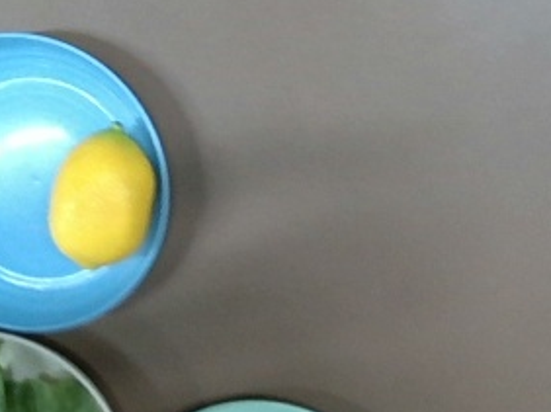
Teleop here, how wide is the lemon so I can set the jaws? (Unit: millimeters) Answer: 76 millimetres.
